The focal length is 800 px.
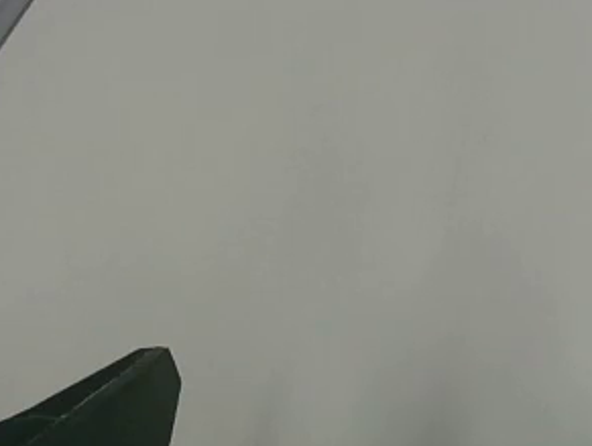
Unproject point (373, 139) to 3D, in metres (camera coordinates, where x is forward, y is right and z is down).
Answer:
(0.311, 0.031, -0.032)

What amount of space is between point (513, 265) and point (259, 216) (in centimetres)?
9.4

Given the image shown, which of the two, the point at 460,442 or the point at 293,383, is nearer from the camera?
the point at 460,442

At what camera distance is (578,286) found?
0.254 meters

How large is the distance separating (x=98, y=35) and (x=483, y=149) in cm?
18.9

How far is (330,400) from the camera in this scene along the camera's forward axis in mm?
246

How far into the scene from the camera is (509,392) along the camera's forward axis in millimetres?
236

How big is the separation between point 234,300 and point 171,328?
0.075 feet

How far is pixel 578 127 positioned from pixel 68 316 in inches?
7.84

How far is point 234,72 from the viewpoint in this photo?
349 millimetres

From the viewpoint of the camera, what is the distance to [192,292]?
0.281 metres

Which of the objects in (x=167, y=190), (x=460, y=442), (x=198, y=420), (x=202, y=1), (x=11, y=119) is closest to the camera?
(x=460, y=442)

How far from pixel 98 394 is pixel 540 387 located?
0.157 m

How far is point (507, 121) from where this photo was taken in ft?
1.001

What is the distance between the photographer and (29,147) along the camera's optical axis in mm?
341

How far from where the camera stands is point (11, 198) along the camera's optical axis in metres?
0.325

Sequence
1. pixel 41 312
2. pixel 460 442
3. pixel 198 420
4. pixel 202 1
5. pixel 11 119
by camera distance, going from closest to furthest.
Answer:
pixel 460 442 → pixel 198 420 → pixel 41 312 → pixel 11 119 → pixel 202 1

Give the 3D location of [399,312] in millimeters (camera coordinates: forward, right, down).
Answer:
(261, 35, 30)

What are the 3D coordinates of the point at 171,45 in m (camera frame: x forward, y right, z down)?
(0.368, -0.054, -0.078)

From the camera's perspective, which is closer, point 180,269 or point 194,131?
point 180,269

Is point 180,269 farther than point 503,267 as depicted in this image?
Yes

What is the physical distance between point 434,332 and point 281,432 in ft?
0.190

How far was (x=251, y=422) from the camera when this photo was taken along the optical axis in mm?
246
